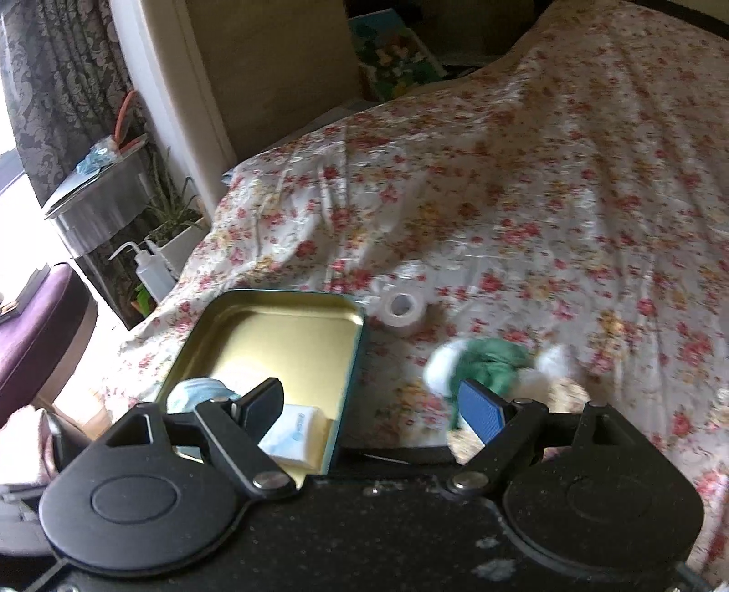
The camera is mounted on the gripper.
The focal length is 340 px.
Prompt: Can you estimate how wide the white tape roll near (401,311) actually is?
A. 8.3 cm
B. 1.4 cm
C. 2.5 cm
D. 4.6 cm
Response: D. 4.6 cm

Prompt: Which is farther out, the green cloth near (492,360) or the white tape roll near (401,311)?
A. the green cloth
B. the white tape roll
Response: B. the white tape roll

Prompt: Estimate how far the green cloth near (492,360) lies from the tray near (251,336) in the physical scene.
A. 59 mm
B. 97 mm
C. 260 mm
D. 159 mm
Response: C. 260 mm

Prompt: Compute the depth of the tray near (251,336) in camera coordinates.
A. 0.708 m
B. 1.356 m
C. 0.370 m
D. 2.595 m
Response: C. 0.370 m

